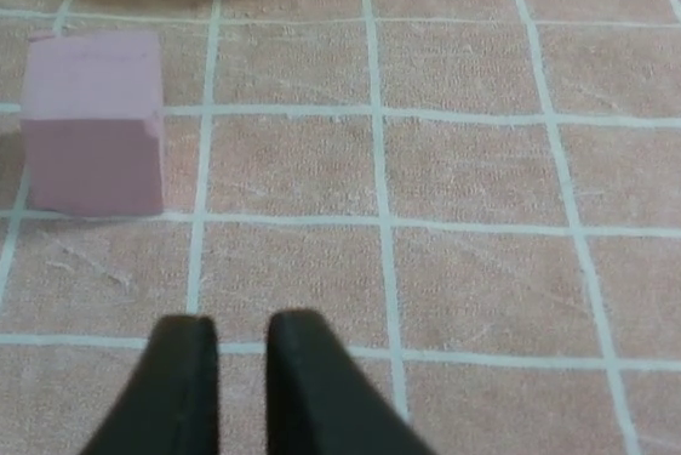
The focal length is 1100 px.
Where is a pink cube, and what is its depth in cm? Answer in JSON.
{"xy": [95, 121], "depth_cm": 26.6}
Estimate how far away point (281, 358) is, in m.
0.10
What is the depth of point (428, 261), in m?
0.28
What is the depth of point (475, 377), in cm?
25.1
